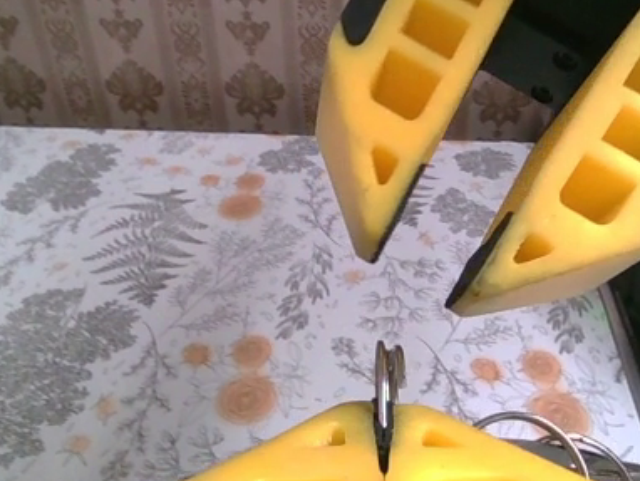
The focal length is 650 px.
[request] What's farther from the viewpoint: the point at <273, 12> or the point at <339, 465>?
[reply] point at <273, 12>
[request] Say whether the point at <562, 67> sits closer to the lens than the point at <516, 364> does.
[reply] Yes
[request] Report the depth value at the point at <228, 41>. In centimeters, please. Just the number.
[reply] 70.9
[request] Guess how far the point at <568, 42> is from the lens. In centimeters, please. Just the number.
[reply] 15.1
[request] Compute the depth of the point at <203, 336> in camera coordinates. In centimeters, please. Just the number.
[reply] 48.6
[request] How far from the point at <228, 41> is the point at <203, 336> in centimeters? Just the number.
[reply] 36.3
